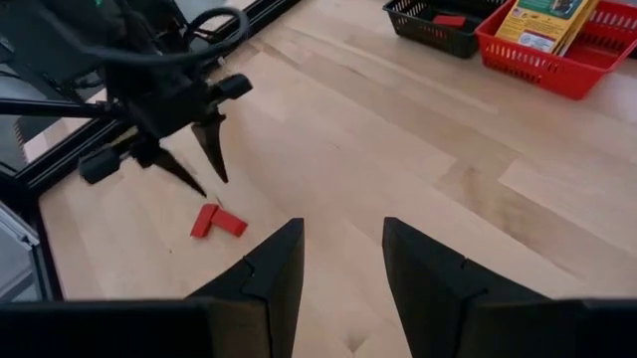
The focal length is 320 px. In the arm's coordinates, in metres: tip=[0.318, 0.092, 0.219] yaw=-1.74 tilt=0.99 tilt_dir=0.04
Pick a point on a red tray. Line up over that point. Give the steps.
Red tray: pixel (567, 75)
Where the gripper would land: (404, 334)
Gap right in the picture ~ 0.221 m
Gap up in the picture ~ 0.256 m
Picture right, in the arm's axes = (cos(yaw), sin(yaw)) = (cos(-1.74), sin(-1.74)) = (-0.168, -0.986)
Picture up, in the arm's axes = (-sin(yaw), cos(yaw)) = (0.986, -0.168)
Move = gap right * picture right + gap up * picture up = 0.221 * (-0.168, -0.986) + 0.256 * (0.986, -0.168) = (0.215, -0.261) m
Goal = tip + move = (0.318, 0.092) + (0.215, -0.261) = (0.533, -0.169) m
Length of the move = sqrt(0.215**2 + (-0.261)**2) = 0.338 m
Lined up already (within 0.02 m)? 0.338 >= 0.02, so no
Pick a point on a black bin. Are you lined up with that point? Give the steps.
Black bin: pixel (454, 45)
Where the gripper would land: (404, 334)
Gap right in the picture ~ 0.123 m
Gap up in the picture ~ 0.365 m
Picture right, in the arm's axes = (cos(yaw), sin(yaw)) = (cos(-1.74), sin(-1.74)) = (-0.168, -0.986)
Picture up, in the arm's axes = (-sin(yaw), cos(yaw)) = (0.986, -0.168)
Move = gap right * picture right + gap up * picture up = 0.123 * (-0.168, -0.986) + 0.365 * (0.986, -0.168) = (0.339, -0.183) m
Goal = tip + move = (0.318, 0.092) + (0.339, -0.183) = (0.657, -0.091) m
Length of the move = sqrt(0.339**2 + (-0.183)**2) = 0.385 m
Lined up (within 0.02 m)? 0.385 >= 0.02, so no
